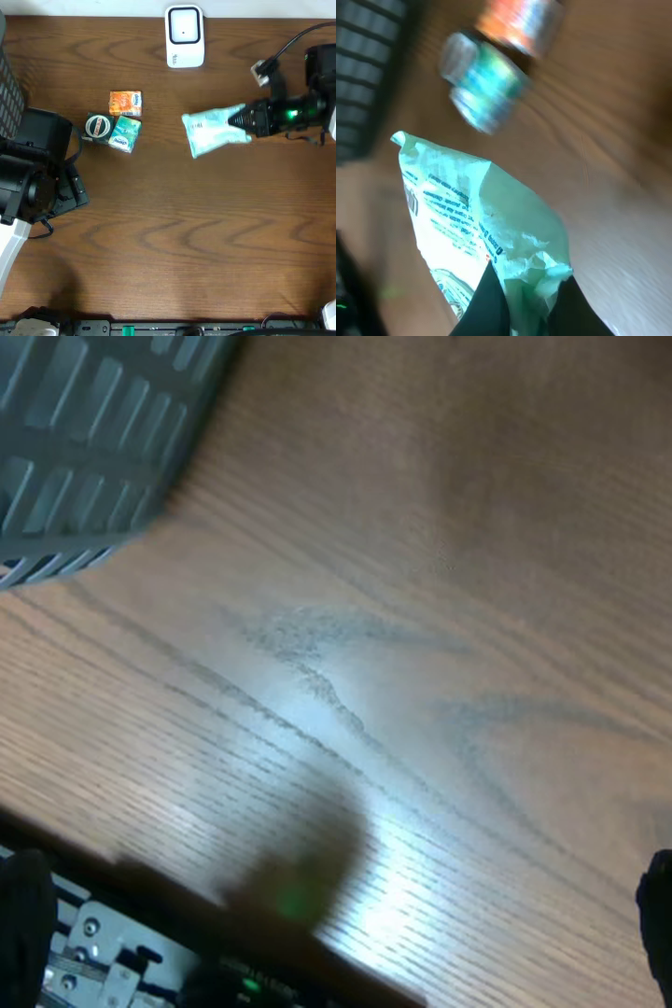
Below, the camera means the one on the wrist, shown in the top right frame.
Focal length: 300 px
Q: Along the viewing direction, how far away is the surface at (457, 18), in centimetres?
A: Maybe 41.0 centimetres.
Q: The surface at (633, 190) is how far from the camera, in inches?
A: 8.8 inches from the camera.
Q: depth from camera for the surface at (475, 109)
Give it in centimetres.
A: Roughly 31.6 centimetres.
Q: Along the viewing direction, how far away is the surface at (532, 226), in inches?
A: Somewhere near 3.5 inches.
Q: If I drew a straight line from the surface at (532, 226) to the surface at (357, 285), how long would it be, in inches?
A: I get 21.4 inches.
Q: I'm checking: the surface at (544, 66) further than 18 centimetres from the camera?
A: yes
